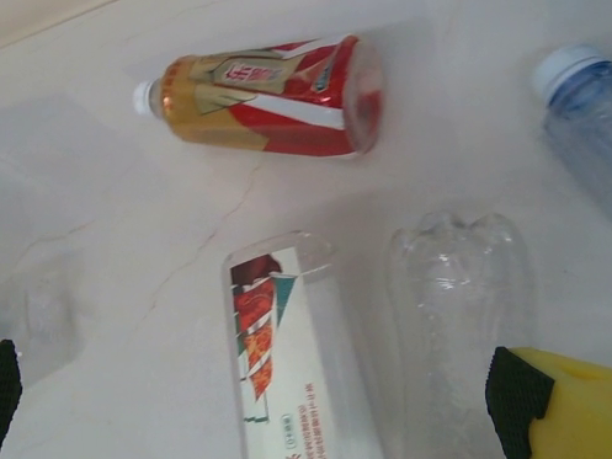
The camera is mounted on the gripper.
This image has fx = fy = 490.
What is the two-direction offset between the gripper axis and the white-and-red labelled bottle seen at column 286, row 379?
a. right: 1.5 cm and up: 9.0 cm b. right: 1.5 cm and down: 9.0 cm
b. right: 1.5 cm and down: 9.0 cm
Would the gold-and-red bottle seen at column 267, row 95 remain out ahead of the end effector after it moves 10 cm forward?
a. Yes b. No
a. Yes
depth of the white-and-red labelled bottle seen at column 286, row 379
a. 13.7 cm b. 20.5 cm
b. 20.5 cm
